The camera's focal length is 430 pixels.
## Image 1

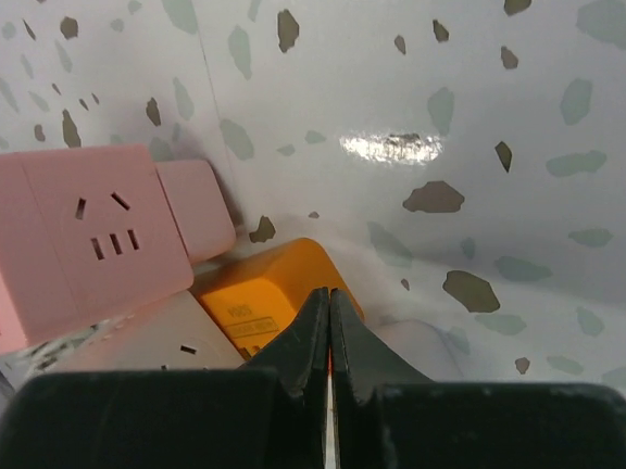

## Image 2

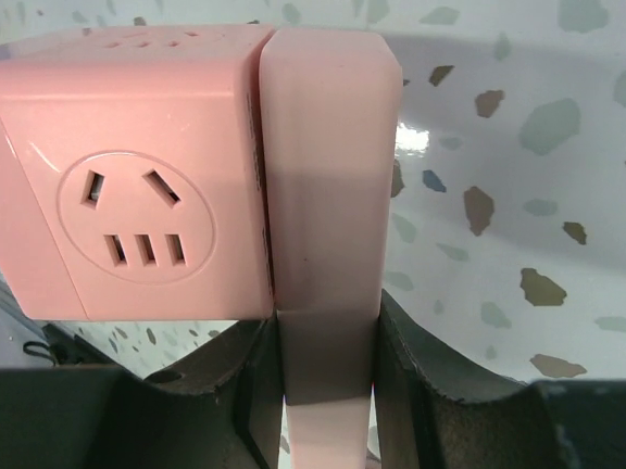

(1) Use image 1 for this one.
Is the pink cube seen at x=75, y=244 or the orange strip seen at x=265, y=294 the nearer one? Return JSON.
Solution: {"answer": "pink cube"}
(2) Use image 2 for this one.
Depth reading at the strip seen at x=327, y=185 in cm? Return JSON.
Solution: {"answer_cm": 8.6}
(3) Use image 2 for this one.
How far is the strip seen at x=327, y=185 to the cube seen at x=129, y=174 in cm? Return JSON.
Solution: {"answer_cm": 3.7}
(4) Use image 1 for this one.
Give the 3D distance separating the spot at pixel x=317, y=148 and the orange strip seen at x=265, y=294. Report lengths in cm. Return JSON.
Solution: {"answer_cm": 5.9}
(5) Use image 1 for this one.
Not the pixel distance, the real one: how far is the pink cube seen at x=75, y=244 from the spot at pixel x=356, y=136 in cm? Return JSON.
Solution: {"answer_cm": 9.8}
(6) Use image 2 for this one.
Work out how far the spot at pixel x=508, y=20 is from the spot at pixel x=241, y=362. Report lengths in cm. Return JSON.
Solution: {"answer_cm": 13.2}
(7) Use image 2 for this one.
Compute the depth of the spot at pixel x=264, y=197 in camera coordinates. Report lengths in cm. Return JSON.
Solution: {"answer_cm": 9.1}
